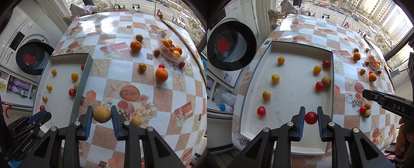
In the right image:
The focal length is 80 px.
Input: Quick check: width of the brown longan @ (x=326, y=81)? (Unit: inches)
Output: Probably around 0.9 in.
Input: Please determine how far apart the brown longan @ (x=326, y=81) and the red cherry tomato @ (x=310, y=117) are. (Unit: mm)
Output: Approximately 116 mm.
